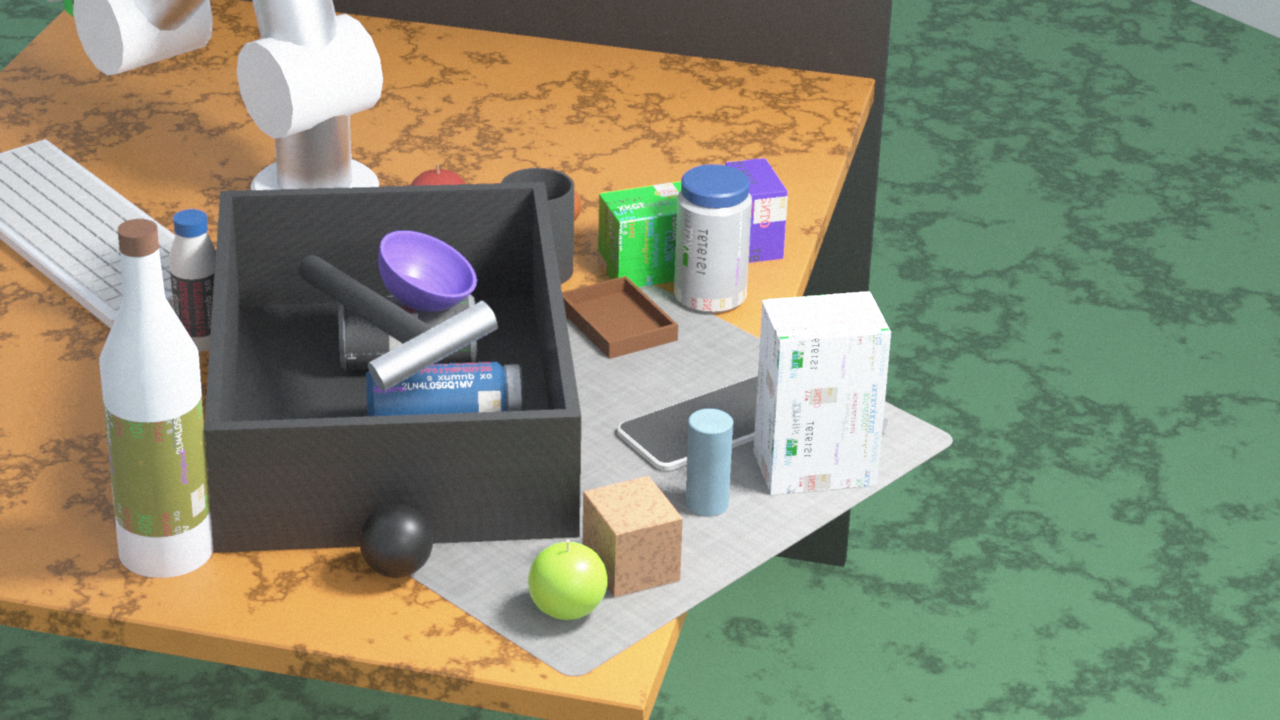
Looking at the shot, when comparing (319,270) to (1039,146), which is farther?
(1039,146)

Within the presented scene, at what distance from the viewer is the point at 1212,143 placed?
4.285 meters

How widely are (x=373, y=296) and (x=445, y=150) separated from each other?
0.507 metres

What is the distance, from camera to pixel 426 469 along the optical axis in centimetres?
210.8

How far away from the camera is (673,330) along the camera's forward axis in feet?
7.937

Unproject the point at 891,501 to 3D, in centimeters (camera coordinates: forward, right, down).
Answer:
(339.3, 32.7, 18.4)

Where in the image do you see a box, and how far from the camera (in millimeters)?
[821, 392], 2172 millimeters

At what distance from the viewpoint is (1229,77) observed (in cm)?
450.0

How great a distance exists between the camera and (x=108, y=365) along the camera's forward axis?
2011 mm

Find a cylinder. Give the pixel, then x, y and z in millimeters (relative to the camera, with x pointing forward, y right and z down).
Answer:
(708, 462), at (2160, 57, 85)

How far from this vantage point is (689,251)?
2438 millimetres

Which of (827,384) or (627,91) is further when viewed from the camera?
(627,91)

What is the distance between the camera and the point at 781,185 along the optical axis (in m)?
2.532

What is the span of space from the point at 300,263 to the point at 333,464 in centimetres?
34.6

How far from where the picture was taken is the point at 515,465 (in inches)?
83.26

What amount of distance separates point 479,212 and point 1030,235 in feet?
5.731

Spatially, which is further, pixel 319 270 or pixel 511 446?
pixel 319 270

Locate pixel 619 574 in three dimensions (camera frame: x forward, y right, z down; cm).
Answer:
(208.0, -1.6, 17.1)

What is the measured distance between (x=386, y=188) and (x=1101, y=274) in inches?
69.28
